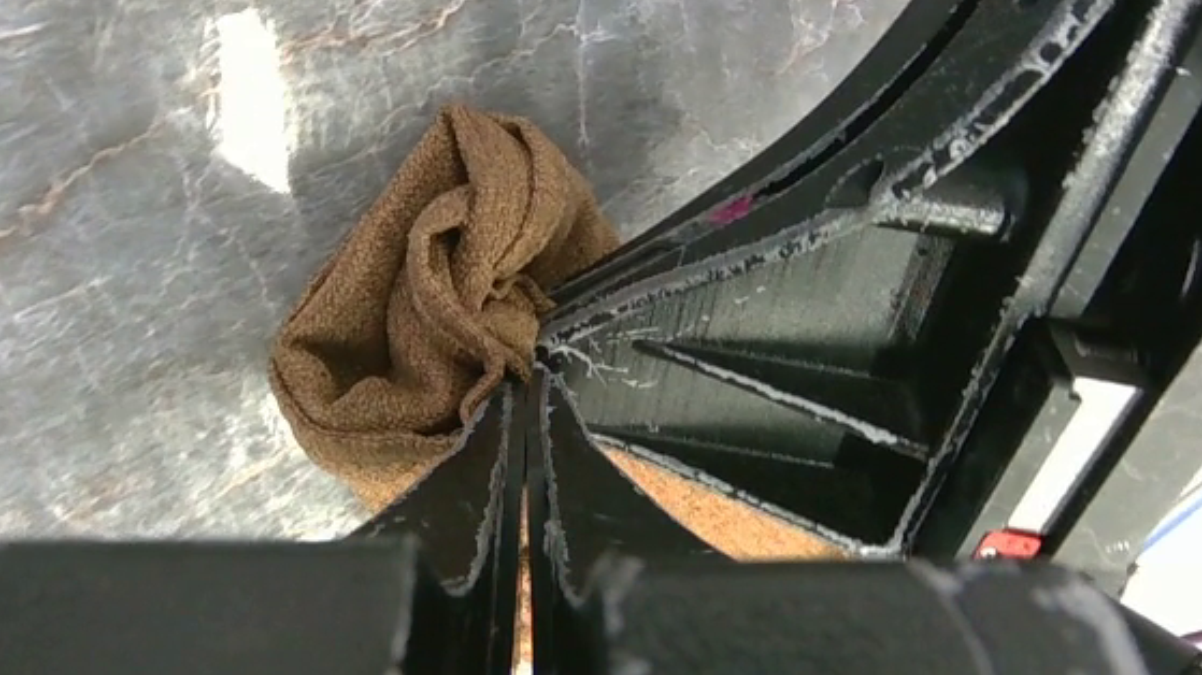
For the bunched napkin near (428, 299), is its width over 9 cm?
No.
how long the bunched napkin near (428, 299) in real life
I'd say 7.0 cm.
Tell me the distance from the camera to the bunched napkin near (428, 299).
Its depth is about 13.8 cm.
